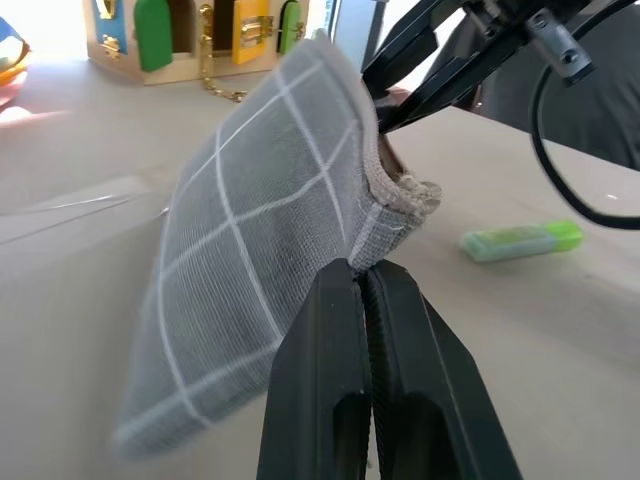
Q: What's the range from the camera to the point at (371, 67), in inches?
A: approx. 8.0 in
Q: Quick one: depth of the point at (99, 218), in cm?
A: approx. 23.9 cm
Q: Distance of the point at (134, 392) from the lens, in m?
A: approx. 0.138 m
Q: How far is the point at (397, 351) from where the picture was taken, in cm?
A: approx. 6.3 cm
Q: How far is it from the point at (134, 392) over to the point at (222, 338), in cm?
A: approx. 4.7 cm
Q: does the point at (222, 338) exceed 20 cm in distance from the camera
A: no
